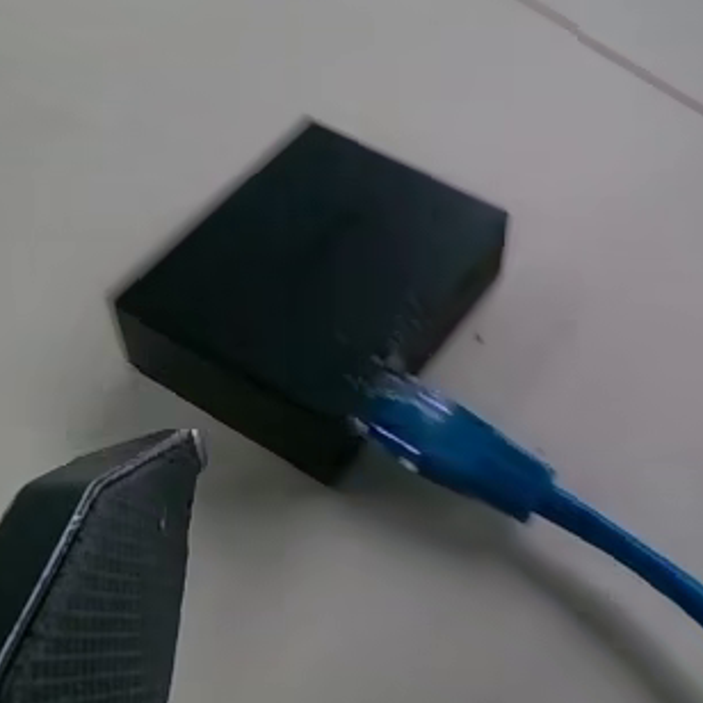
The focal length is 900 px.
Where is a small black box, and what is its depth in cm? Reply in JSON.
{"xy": [336, 268], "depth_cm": 15.4}
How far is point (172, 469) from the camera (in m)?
0.09
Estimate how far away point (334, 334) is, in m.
0.14
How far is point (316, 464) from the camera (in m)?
0.14
